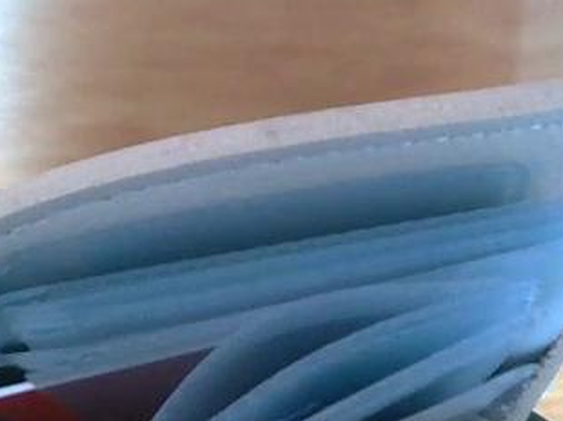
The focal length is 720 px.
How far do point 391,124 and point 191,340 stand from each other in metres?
0.03

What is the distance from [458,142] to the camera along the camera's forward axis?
79 mm

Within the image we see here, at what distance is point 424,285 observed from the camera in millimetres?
79

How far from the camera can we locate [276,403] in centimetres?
7.7

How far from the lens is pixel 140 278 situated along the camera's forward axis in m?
0.08

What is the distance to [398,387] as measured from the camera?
0.08 m

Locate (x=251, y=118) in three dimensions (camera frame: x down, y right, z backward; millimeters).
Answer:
(-12, -4, -90)

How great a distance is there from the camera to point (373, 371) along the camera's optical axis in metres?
0.08

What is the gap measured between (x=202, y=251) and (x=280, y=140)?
0.01 meters

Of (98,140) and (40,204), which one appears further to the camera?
(98,140)

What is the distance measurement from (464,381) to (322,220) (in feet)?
0.09

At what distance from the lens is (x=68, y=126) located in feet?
0.30

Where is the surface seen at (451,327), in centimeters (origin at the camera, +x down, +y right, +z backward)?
(1.3, 1.9, -8.1)

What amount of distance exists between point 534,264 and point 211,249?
37 mm

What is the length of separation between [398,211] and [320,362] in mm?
19

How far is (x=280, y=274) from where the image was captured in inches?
3.06

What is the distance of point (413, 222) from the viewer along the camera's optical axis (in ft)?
0.27

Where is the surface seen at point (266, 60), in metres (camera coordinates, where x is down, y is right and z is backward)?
(-0.018, -0.002, -0.084)
